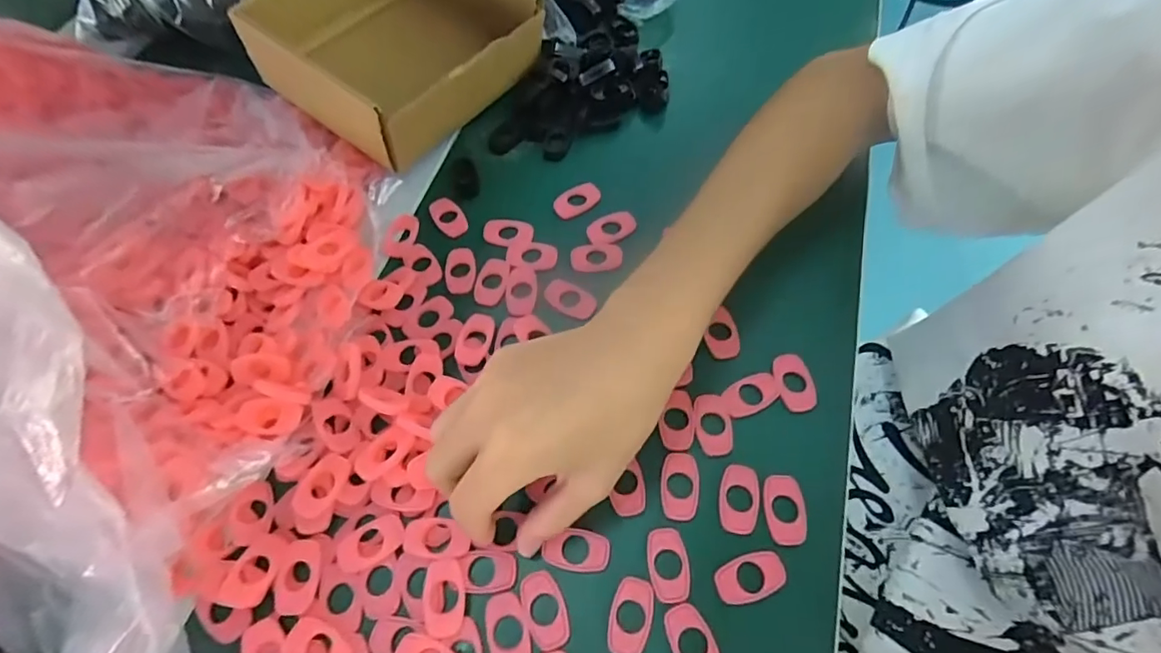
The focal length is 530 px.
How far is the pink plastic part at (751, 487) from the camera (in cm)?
26.2
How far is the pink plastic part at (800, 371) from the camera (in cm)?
29.1
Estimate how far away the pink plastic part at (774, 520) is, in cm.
25.9
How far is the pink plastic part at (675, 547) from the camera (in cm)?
25.0
